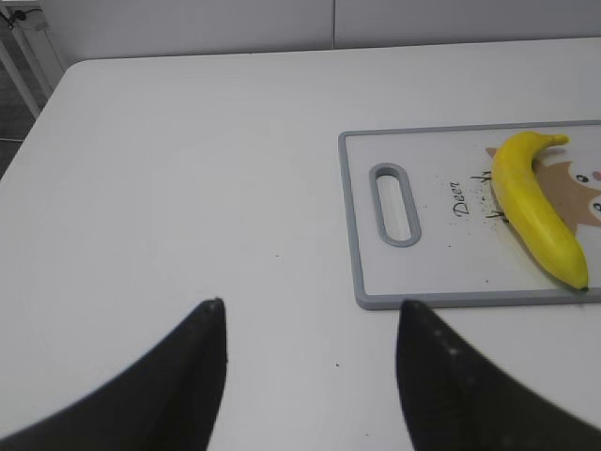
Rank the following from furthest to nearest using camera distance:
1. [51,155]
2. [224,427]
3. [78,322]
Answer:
[51,155] → [78,322] → [224,427]

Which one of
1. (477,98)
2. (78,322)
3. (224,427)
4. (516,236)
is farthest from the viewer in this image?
(477,98)

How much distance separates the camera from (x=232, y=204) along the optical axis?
0.479m

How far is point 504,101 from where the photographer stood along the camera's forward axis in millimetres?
578

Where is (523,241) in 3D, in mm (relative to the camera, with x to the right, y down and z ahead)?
(196, 27, 412)

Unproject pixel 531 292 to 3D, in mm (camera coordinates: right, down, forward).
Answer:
(192, 69, 392)

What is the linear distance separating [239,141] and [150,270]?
0.193 meters

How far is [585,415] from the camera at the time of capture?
329 mm

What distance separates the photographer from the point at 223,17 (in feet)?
2.098

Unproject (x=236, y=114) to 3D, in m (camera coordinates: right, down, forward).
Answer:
(-0.084, -0.121, 0.582)

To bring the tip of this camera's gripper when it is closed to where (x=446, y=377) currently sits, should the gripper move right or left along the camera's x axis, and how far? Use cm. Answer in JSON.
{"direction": "right", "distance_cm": 2.4}

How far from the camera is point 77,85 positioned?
639mm

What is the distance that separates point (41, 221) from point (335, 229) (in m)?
0.298

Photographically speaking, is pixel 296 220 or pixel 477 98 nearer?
pixel 296 220

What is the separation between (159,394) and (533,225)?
0.392 m

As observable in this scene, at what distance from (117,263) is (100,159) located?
0.522 ft

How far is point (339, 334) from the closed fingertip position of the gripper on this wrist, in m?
0.268

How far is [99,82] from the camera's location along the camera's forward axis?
0.643 meters

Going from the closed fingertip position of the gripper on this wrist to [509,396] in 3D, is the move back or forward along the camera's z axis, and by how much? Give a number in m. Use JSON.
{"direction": "back", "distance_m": 0.044}

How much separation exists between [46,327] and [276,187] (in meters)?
0.246

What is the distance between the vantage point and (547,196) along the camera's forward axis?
462mm

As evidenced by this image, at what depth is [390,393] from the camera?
34.5 cm

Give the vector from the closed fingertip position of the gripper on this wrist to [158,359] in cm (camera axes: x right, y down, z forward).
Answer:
(-2.9, -0.4, -3.3)

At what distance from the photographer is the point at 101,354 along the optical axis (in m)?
0.375

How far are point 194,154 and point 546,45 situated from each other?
1.692 ft

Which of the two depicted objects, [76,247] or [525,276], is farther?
[76,247]

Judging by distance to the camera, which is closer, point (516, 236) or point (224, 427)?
point (224, 427)
